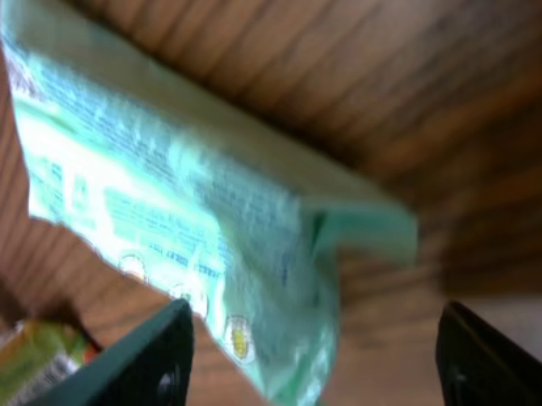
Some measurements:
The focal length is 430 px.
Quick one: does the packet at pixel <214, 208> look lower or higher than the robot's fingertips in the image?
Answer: In the image, the packet at pixel <214, 208> appears higher than the robot's fingertips.
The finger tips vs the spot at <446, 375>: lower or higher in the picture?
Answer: The finger tips are higher in the picture.
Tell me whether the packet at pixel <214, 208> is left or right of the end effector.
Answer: That's left.
